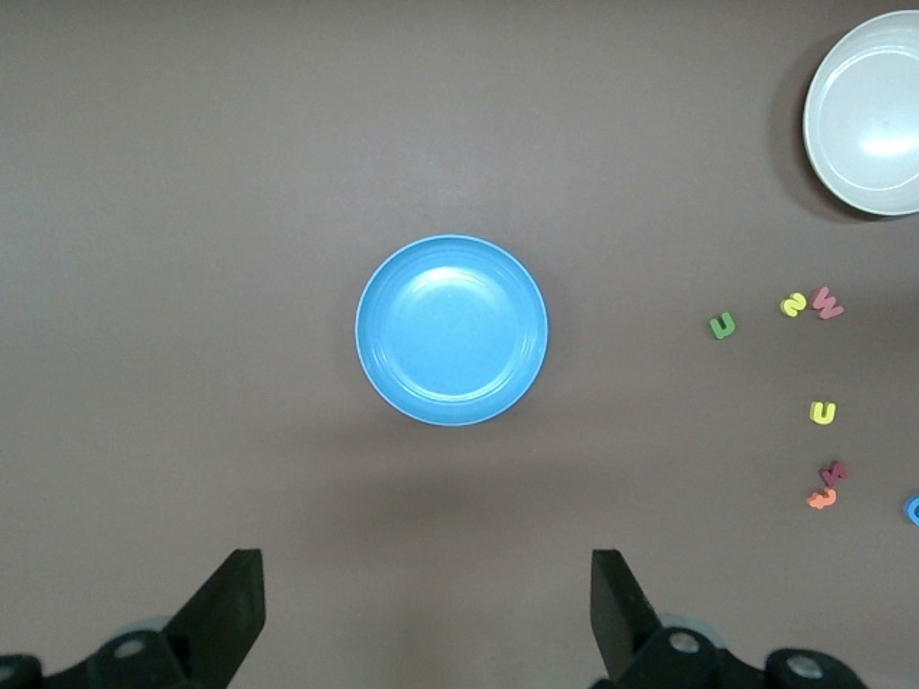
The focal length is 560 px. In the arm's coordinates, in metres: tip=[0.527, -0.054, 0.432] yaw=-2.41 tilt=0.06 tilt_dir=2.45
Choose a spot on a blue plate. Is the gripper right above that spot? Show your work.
Blue plate: at (451, 329)
Going straight down, the gripper lands at: (450, 349)
Error right in the picture: about 0.002 m
Error up in the picture: about 0.021 m
Picture right, in the arm's axes = (cos(yaw), sin(yaw)) = (cos(-2.41), sin(-2.41)) = (-0.744, -0.668)
Picture up, in the arm's axes = (-sin(yaw), cos(yaw)) = (0.668, -0.744)
Move = error right * picture right + error up * picture up = 0.002 * (-0.744, -0.668) + 0.021 * (0.668, -0.744) = (0.013, -0.017) m
Goal = tip + move = (0.527, -0.054) + (0.013, -0.017) = (0.540, -0.071) m
Length of the move = sqrt(0.013^2 + (-0.017)^2) = 0.021 m
Lined up (within 0.02 m)? 0.021 >= 0.02, so no
